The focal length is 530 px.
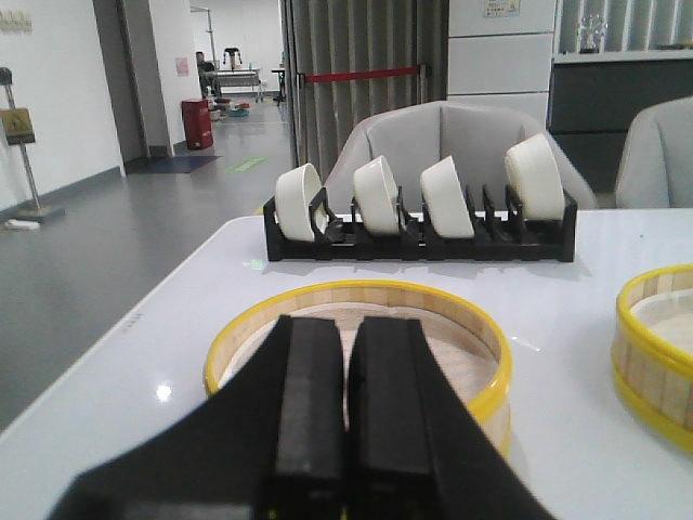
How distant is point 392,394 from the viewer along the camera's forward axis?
0.287 feet

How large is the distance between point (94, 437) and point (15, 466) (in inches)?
2.08

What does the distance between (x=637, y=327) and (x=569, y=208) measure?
292 millimetres

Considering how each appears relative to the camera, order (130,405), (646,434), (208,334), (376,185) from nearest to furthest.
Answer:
(646,434)
(130,405)
(208,334)
(376,185)

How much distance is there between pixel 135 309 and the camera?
61.4 centimetres

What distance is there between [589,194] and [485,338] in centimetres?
58.6

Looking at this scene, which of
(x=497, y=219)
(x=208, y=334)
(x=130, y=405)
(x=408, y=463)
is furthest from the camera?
(x=497, y=219)

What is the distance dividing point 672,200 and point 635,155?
10.6 centimetres

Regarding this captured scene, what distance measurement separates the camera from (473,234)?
2.241ft

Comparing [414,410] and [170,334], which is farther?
[170,334]

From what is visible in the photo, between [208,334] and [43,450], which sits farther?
[208,334]

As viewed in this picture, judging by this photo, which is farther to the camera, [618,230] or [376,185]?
[618,230]

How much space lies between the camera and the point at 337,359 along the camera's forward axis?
99 mm

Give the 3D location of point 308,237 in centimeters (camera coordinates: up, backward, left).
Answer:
(-0.2, -72.4, 5.4)

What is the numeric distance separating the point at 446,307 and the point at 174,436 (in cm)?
40.3

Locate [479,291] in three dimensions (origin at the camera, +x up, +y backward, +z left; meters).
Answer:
(-0.064, -0.610, -0.151)

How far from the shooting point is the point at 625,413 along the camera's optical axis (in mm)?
397

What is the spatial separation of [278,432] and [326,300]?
16.48 inches

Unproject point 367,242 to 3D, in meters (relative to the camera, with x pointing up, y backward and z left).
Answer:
(-0.008, -0.710, -0.027)

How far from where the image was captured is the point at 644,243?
2.383ft

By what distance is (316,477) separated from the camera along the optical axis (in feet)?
0.231

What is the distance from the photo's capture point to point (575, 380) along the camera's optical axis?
0.441 metres

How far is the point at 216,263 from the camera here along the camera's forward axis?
2.419 feet
